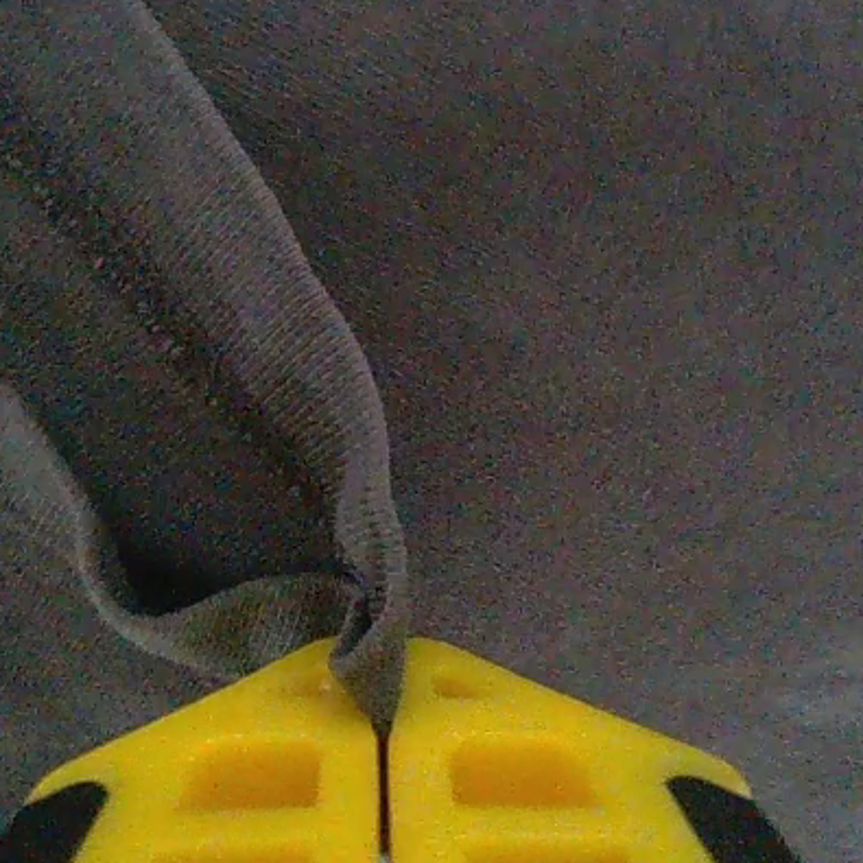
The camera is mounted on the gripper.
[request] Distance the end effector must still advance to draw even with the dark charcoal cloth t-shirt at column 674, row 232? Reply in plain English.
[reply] The dark charcoal cloth t-shirt at column 674, row 232: 27 mm.
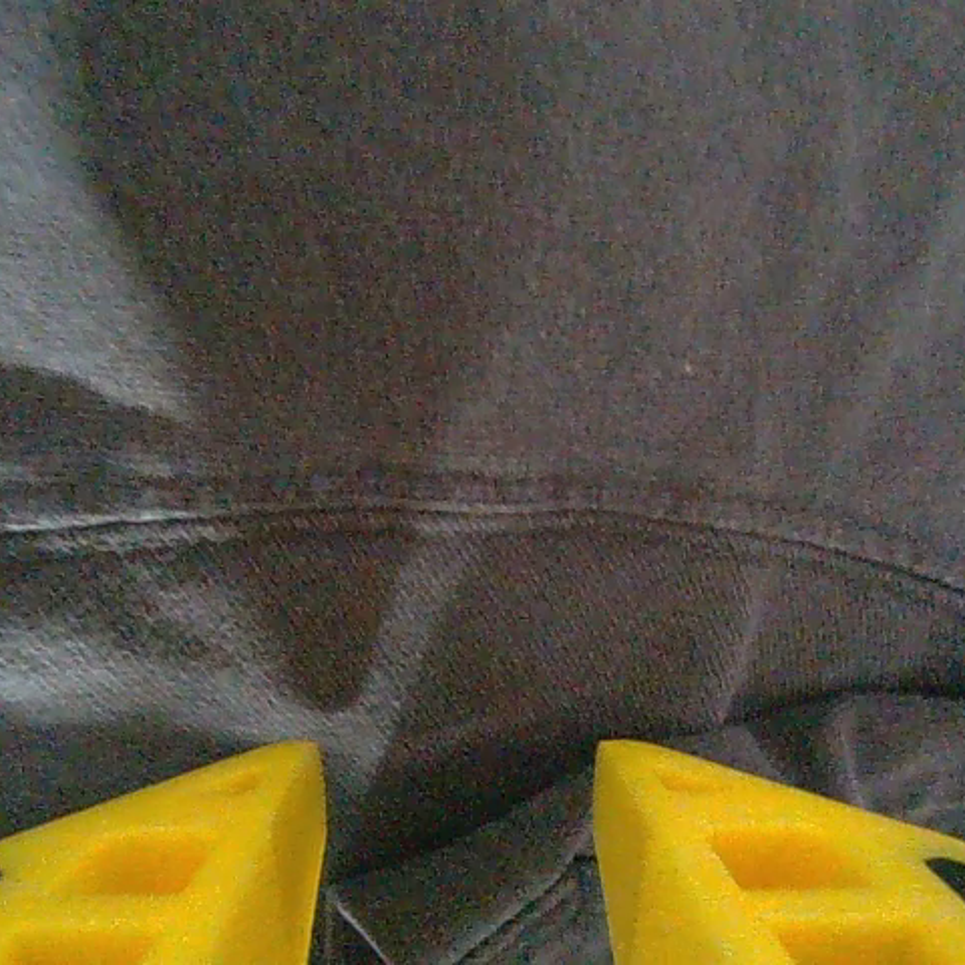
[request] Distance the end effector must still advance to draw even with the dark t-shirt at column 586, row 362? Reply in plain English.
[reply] The dark t-shirt at column 586, row 362: 14 mm.
